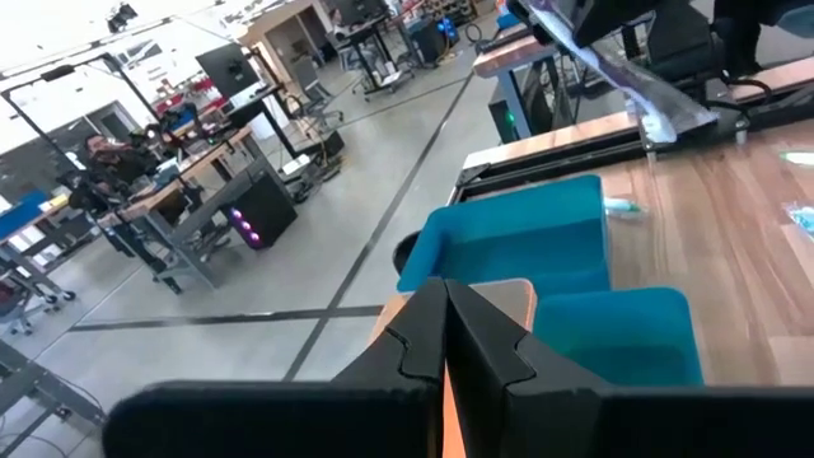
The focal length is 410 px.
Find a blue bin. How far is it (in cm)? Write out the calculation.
Location: (529, 233)
Edges: (411, 253), (606, 231)
Size in pixels = sqrt((606 - 411)^2 + (253 - 231)^2) = 196 px
Real size ≈ 26.6 cm
Distance from the camera = focal length * real size / size in pixels = 410 * 26.6 / 196 = 55.6 cm
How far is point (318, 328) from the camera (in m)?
2.284
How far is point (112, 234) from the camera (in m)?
3.843
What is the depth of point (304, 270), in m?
2.967
